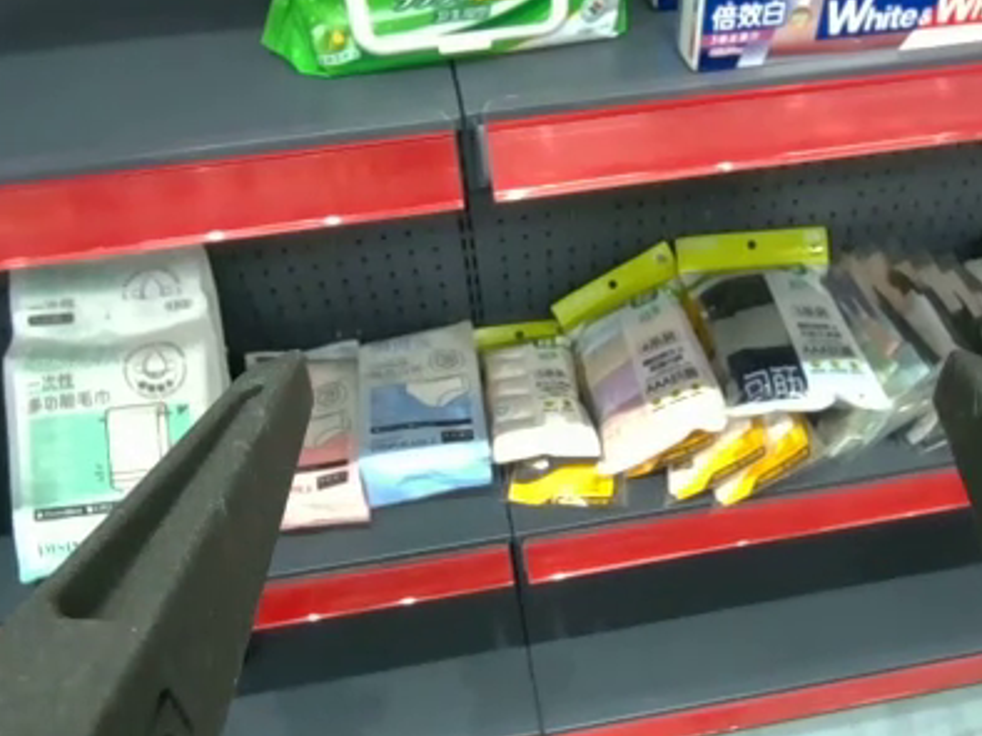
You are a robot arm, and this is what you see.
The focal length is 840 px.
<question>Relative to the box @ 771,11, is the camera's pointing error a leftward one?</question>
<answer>Yes</answer>
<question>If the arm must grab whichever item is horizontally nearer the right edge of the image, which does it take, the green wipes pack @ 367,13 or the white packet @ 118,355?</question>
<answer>The green wipes pack</answer>
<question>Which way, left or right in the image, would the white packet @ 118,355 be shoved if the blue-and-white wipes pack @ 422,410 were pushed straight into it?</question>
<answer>Left</answer>
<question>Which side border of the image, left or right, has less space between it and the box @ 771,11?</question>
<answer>Right</answer>
